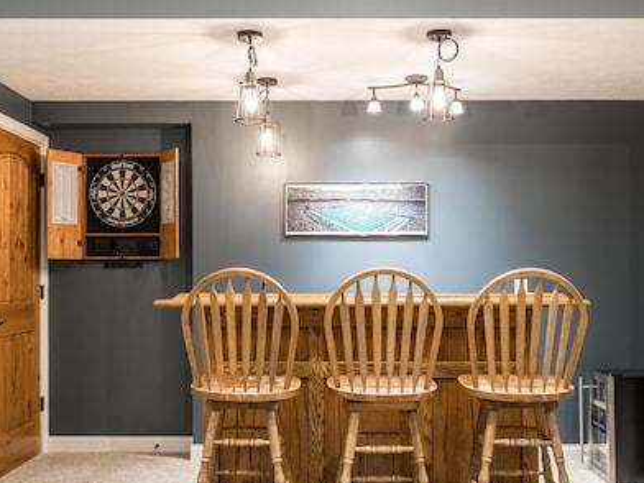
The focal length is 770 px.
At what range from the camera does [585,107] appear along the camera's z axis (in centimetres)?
473

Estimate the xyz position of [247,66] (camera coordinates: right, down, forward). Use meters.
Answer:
(-0.38, -0.89, 3.98)

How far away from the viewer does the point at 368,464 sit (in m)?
3.11

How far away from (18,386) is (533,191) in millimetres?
3294

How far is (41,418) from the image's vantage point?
15.9ft

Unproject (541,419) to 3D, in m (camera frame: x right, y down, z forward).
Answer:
(0.84, 0.68, 2.90)

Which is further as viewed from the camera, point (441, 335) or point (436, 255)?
point (436, 255)

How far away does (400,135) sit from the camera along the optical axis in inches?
188

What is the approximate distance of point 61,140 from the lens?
4.99 m

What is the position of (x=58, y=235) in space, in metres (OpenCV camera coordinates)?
(-1.61, -0.03, 4.73)

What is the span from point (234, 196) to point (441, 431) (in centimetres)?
221

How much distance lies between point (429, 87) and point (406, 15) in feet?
1.24

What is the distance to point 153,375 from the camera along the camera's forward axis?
16.1 feet

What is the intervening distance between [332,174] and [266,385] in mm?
2197

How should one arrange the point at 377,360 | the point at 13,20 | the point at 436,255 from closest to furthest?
the point at 377,360 → the point at 13,20 → the point at 436,255

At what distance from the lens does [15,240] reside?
447 cm

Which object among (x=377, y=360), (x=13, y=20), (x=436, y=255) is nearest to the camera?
(x=377, y=360)

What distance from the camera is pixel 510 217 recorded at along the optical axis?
4.73 meters

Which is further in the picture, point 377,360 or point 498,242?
point 498,242

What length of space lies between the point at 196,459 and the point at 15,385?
113cm

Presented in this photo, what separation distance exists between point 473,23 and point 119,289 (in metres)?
2.83

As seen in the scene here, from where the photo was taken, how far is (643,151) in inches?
186

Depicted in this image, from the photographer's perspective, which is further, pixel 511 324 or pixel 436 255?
pixel 436 255
